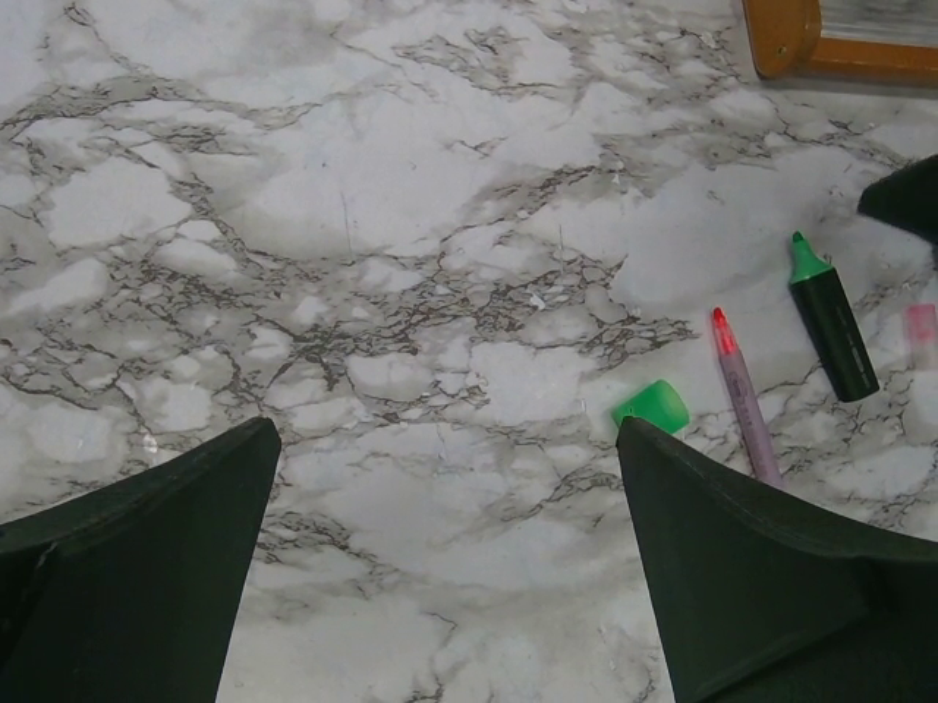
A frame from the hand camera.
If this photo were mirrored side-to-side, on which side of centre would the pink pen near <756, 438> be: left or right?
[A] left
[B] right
A
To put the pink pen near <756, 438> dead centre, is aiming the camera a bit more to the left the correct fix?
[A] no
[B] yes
A
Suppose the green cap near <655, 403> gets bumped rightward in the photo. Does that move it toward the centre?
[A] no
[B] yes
A
